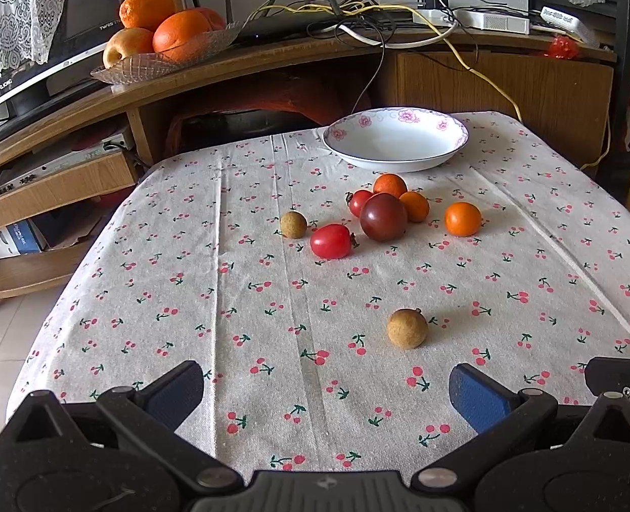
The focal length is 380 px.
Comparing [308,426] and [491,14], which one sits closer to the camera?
[308,426]

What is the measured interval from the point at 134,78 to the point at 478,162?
17.38 inches

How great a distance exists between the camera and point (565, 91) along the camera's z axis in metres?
0.479

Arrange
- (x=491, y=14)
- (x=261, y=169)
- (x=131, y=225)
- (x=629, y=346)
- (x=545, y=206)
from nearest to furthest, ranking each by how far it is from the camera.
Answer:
(x=629, y=346) < (x=545, y=206) < (x=131, y=225) < (x=261, y=169) < (x=491, y=14)

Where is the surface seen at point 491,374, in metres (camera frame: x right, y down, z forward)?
(0.103, 0.069, 0.196)

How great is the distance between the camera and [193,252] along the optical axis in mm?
327

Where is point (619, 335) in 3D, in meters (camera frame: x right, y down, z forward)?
(0.209, 0.051, 0.192)

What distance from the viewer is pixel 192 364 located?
12.6cm

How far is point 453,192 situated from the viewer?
0.357 m

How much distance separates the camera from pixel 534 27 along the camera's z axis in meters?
0.511

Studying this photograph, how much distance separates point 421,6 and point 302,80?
0.311 m

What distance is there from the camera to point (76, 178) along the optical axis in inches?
18.09

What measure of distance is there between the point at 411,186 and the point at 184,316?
25.4 cm

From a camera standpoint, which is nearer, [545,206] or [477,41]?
[545,206]

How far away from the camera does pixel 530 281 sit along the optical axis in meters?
0.249

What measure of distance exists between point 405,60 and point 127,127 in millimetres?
410

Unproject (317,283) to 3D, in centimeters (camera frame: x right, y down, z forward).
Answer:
(0.2, 2.0, 28.0)

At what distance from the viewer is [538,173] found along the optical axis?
36.7cm

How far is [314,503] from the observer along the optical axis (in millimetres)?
51

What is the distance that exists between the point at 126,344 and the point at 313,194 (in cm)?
23.4

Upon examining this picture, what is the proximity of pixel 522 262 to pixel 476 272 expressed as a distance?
0.141ft

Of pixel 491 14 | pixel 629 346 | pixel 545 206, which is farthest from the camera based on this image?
pixel 491 14

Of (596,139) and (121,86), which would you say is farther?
(596,139)
